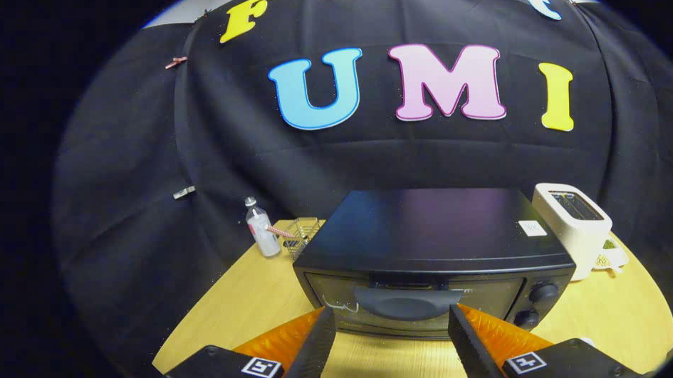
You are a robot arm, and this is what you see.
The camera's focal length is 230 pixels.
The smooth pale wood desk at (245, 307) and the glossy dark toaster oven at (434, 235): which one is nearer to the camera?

The glossy dark toaster oven.

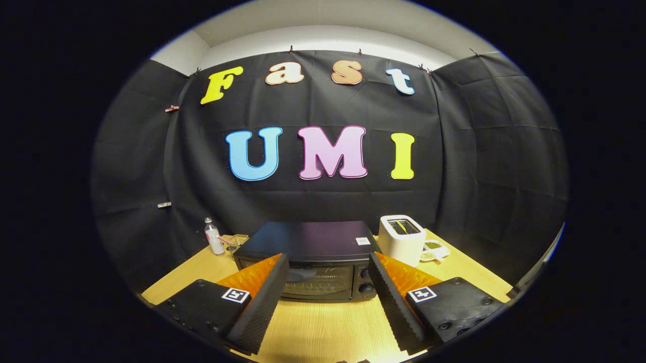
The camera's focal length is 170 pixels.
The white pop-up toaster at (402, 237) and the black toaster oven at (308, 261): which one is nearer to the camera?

The black toaster oven.

